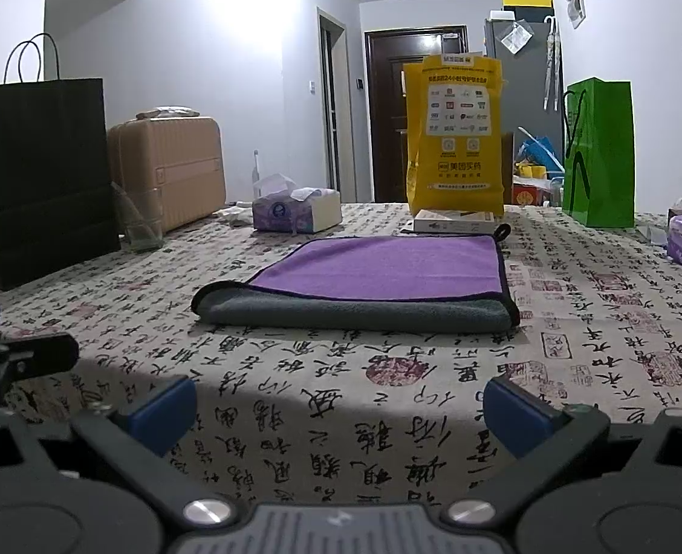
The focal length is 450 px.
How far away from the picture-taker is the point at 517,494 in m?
0.059

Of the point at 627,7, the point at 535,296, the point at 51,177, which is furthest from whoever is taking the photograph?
the point at 627,7

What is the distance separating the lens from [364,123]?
484.2cm

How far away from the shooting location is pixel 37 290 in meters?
0.543

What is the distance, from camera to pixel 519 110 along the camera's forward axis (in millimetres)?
2942

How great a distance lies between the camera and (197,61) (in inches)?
121.60

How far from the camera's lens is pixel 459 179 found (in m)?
0.780

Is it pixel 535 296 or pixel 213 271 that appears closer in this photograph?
pixel 535 296

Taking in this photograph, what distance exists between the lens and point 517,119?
296.5 cm

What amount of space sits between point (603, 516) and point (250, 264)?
1.899ft

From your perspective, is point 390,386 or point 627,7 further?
point 627,7

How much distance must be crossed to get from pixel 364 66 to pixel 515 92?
91.92 inches

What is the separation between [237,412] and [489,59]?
2.370 feet

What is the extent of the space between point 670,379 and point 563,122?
316.8 centimetres

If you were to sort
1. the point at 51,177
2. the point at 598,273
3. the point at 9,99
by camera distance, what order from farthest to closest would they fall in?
the point at 51,177 → the point at 9,99 → the point at 598,273

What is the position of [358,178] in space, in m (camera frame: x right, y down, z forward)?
(0.192, -1.065, 4.790)

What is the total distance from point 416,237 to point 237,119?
284.6 cm

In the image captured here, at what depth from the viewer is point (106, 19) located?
319.4 centimetres

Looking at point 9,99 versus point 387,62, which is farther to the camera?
point 387,62

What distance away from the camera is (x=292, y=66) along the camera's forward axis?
3.120 metres

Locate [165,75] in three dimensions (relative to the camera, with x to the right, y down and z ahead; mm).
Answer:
(-1422, -1636, 3192)

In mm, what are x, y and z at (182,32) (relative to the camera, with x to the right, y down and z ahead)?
(-1271, -1949, 3054)

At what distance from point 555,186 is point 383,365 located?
2154 mm
